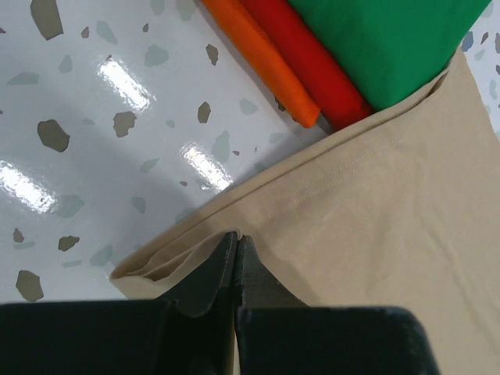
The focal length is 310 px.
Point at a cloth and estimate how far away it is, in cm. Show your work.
Pixel: (330, 87)
Edges: (290, 67), (321, 45)
Apparent size = √((321 - 290)² + (67 - 45)²) = 38 px
True size ≈ 2.2 cm
Distance = focal length × true size / apparent size = 310 × 2.2 / 38 = 17.9 cm
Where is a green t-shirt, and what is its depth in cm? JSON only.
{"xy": [391, 44], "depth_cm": 16.8}
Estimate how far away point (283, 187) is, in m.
0.223
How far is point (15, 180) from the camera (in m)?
0.171
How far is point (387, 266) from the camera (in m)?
0.278
